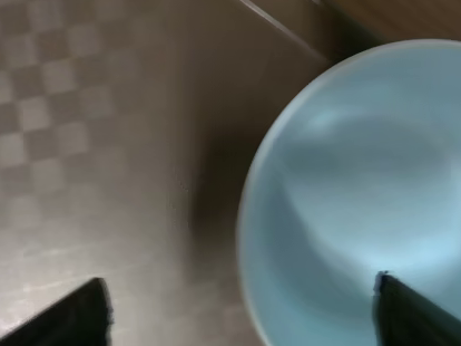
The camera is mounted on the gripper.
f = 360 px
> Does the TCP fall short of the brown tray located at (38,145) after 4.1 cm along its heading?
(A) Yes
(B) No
A
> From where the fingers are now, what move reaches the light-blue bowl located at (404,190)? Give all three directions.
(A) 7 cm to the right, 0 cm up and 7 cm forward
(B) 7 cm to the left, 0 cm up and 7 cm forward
A
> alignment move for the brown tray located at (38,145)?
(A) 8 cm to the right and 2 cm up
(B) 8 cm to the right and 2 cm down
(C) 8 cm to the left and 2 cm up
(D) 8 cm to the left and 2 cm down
C
